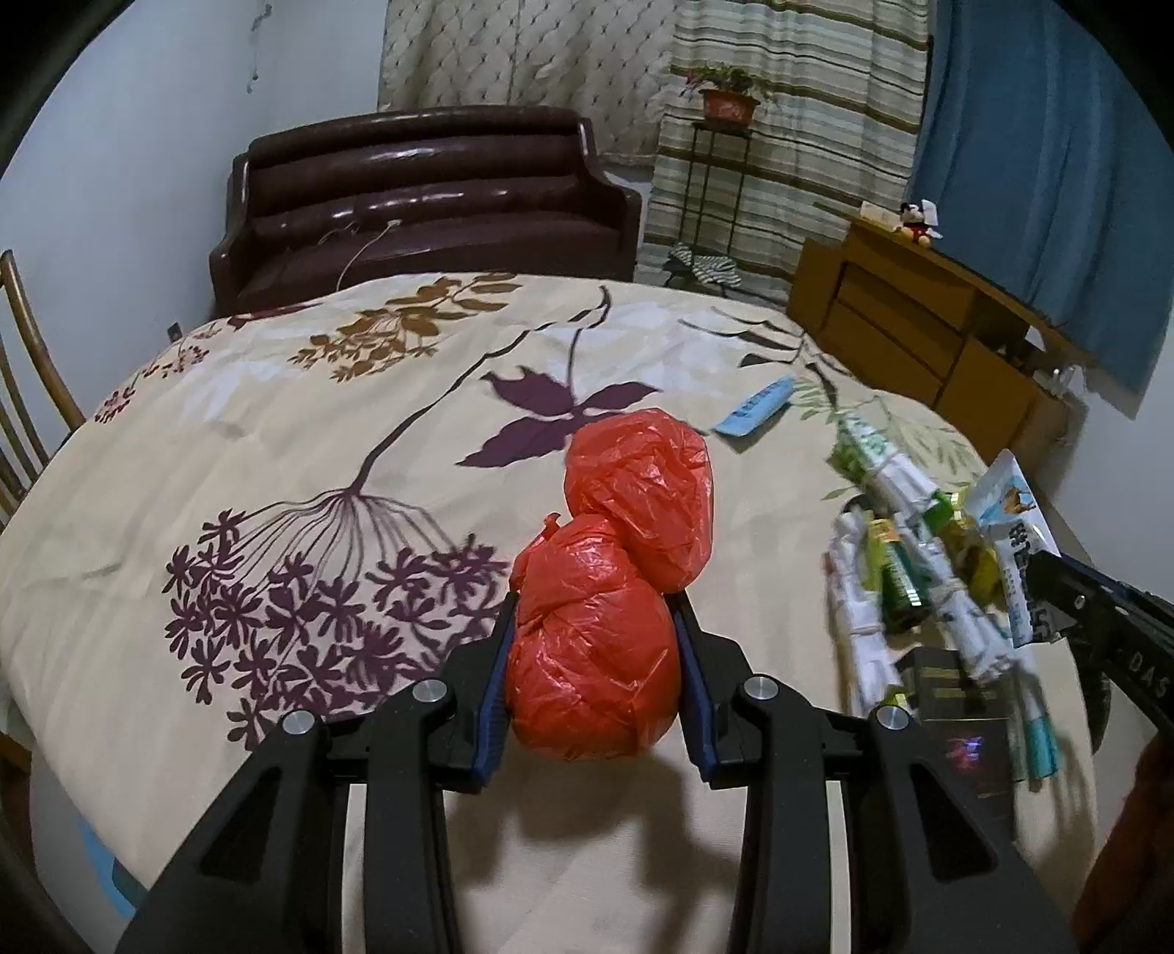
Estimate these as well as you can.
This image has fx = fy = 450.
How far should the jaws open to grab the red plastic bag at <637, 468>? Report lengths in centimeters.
The red plastic bag at <637, 468>: about 4.6 cm.
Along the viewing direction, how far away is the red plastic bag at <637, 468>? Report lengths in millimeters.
About 107 mm.
